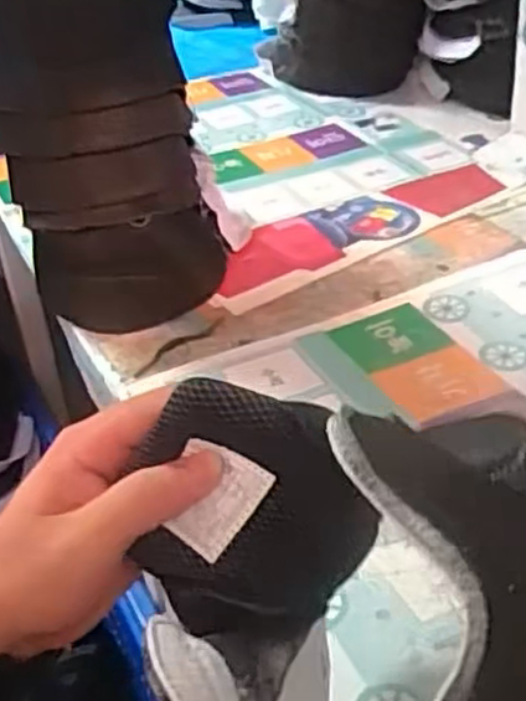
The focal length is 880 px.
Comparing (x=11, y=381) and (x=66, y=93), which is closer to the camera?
(x=66, y=93)

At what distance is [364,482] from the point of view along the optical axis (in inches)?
10.36

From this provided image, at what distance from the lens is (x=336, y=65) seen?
128.0 cm

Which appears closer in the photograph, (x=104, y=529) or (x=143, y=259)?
(x=104, y=529)

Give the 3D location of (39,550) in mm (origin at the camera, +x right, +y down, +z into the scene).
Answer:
(-87, 77, 333)

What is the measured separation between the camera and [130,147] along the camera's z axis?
2.368 feet

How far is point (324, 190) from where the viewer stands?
1039 millimetres

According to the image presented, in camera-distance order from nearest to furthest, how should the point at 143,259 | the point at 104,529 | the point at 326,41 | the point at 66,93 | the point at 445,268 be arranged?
the point at 104,529 < the point at 66,93 < the point at 143,259 < the point at 445,268 < the point at 326,41

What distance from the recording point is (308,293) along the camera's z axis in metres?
0.846

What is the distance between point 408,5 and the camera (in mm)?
1173

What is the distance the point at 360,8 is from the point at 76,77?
61.9 centimetres

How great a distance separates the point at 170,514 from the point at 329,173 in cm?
79.6

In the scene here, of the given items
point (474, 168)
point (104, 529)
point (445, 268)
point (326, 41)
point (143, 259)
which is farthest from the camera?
point (326, 41)

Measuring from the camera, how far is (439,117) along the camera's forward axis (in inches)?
46.90

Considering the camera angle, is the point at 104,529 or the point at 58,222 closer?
the point at 104,529

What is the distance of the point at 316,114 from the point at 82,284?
56.7 cm

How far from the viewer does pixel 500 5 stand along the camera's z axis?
3.482 feet

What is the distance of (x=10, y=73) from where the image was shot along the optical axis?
70.6 centimetres

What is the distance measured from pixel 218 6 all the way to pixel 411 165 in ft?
2.284

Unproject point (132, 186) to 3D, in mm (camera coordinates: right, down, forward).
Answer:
(-110, -137, 733)

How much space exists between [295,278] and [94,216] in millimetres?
221

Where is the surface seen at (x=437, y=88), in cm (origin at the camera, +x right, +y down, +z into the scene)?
(25.2, -38.1, 130.8)

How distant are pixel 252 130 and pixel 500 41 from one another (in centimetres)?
32.7
